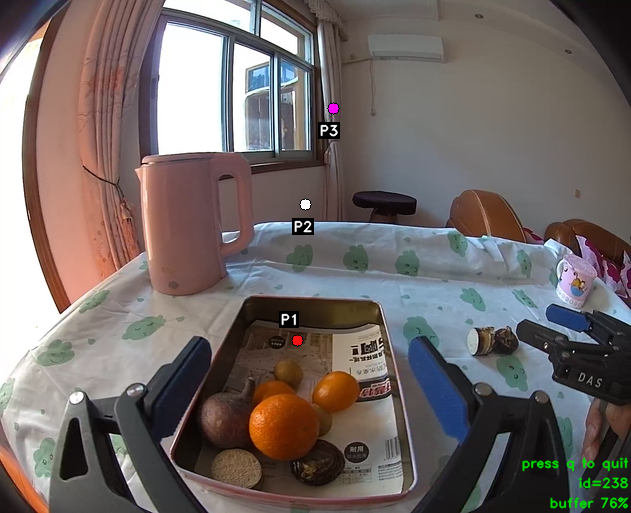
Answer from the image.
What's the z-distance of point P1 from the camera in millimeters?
262 mm
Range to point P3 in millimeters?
1893 mm
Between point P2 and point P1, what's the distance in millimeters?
1951 mm
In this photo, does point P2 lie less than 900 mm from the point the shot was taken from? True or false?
false
